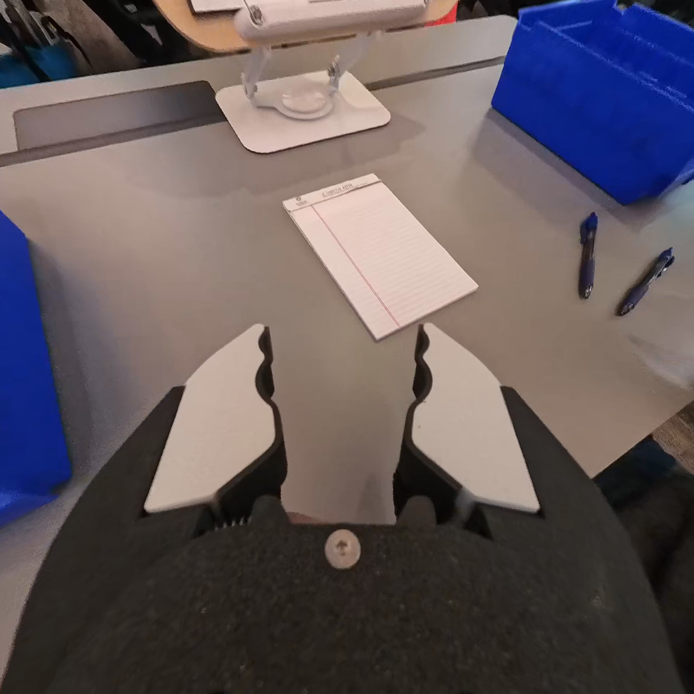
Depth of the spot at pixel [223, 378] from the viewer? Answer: The camera sees the spot at pixel [223, 378] at a depth of 9.2 centimetres.
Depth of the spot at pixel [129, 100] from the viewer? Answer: The camera sees the spot at pixel [129, 100] at a depth of 41.5 centimetres.
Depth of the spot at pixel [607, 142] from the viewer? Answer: The camera sees the spot at pixel [607, 142] at a depth of 36.2 centimetres.
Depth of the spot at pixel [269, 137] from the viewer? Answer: The camera sees the spot at pixel [269, 137] at a depth of 39.3 centimetres.
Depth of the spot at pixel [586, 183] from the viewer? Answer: The camera sees the spot at pixel [586, 183] at a depth of 39.9 centimetres.
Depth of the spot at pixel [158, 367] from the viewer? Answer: The camera sees the spot at pixel [158, 367] at a depth of 24.9 centimetres.
